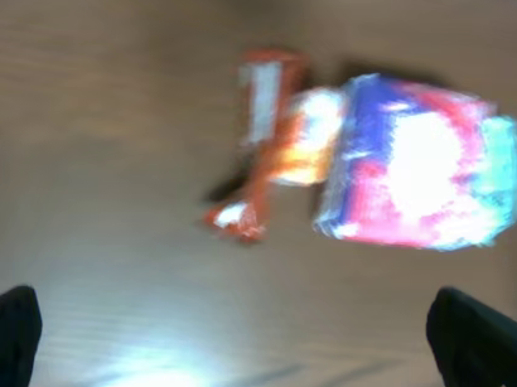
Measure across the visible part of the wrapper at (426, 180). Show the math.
Physical size ≈ 13.3 cm
Opposite edges: (412, 245), (446, 90)
Size in pixels = √((446 - 412)² + (245 - 90)²) = 159 px
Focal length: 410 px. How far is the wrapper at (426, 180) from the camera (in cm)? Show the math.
Distance from the camera = focal length × physical size / size in pixels = 410 × 13.3 / 159 = 34.3 cm
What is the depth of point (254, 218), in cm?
32.6
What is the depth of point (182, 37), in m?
0.36
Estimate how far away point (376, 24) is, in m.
0.39
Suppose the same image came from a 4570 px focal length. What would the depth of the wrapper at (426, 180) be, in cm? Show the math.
Distance from the camera = focal length × physical size / size in pixels = 4570 × 13.3 / 159 = 382.3 cm
